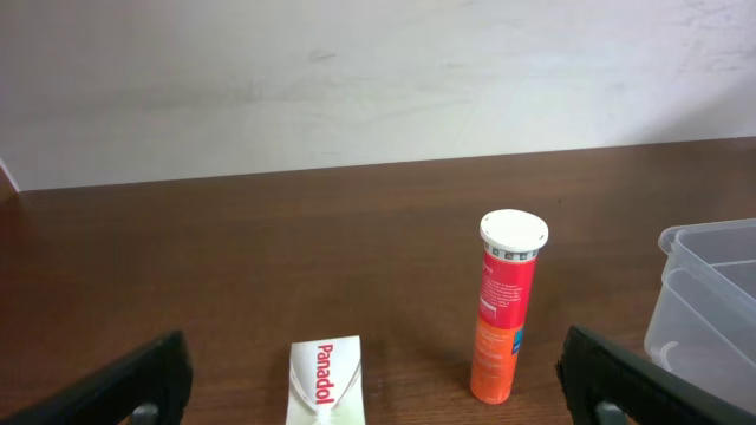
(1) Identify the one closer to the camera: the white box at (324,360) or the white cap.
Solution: The white cap
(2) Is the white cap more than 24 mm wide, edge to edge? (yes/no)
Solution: Yes
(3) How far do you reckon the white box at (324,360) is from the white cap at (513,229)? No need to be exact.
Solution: About 154 mm
